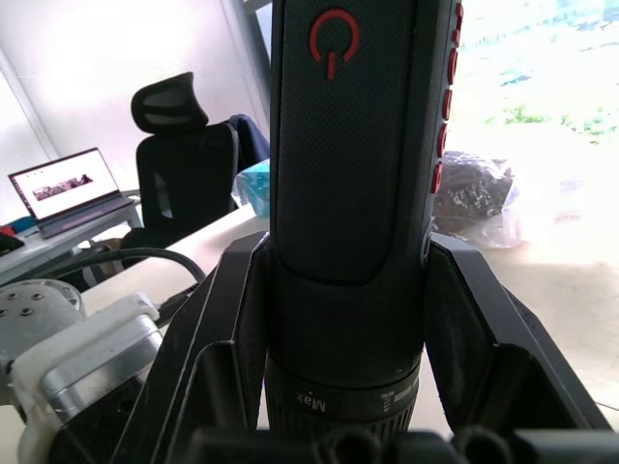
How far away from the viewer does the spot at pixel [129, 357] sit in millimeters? 140 millimeters
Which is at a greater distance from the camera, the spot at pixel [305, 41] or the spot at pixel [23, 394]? The spot at pixel [23, 394]
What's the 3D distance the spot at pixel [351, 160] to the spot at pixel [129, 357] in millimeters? 121 millimeters
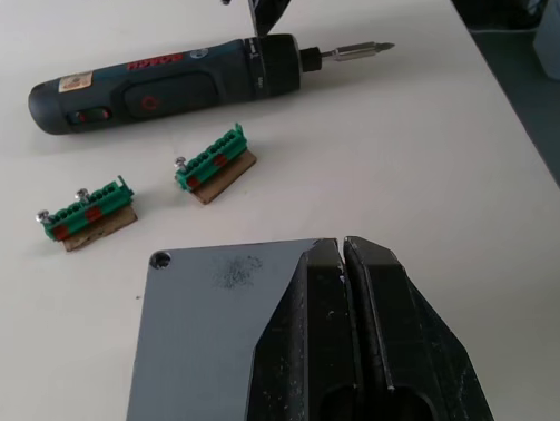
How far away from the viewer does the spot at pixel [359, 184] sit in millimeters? 251 millimeters
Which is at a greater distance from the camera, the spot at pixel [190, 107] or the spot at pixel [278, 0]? The spot at pixel [190, 107]
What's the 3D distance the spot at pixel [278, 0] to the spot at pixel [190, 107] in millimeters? 89 millimeters
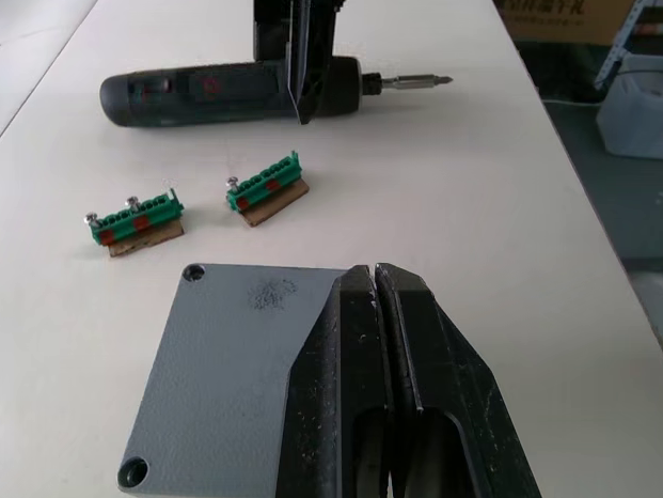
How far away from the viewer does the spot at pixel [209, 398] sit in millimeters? 128 millimeters
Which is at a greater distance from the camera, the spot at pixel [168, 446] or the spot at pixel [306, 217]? The spot at pixel [306, 217]
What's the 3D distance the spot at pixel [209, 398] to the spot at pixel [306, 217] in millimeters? 135 millimeters
